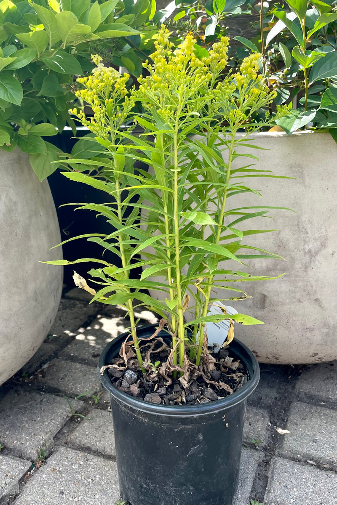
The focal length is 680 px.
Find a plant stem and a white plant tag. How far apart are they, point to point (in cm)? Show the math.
Plant stem: at (177, 250), depth: about 88.3 cm
White plant tag: at (219, 326), depth: about 104.5 cm
Difference in the image plane: about 13.5 cm
Depth difference = 104.5 - 88.3 = 16.2 cm
Total distance = sqrt(difference in the image plane^2 + depth difference^2) = sqrt(13.5^2 + 16.2^2) = 21.1 cm
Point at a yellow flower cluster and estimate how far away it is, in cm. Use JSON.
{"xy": [104, 99], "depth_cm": 90.4}
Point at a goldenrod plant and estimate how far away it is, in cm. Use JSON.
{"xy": [175, 188], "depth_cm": 85.0}
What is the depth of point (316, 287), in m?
1.098
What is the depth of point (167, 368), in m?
0.958
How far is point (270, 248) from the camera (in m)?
1.086
